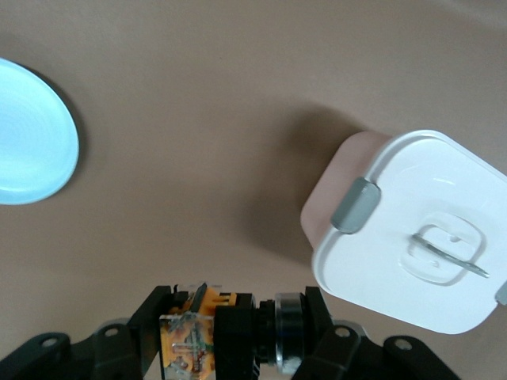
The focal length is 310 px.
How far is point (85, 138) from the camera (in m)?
0.415
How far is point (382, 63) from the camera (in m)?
0.450
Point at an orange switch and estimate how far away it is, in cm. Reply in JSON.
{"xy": [188, 342], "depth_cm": 13.0}
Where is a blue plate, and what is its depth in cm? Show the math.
Pixel: (32, 142)
Opposite edges: (39, 77), (39, 200)
Size in pixels = 200 - 77 = 123 px
True size: about 16.1 cm
Depth = focal length * true size / size in pixels = 310 * 16.1 / 123 = 40.6 cm
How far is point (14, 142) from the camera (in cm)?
39.6
